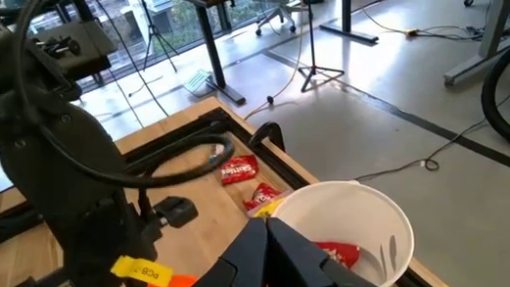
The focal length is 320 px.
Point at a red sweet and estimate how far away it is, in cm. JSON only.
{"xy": [265, 192], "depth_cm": 53.6}
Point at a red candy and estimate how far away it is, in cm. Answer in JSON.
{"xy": [239, 170], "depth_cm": 60.0}
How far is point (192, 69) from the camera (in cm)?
323.5
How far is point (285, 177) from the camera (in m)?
0.560
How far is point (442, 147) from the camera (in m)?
1.721
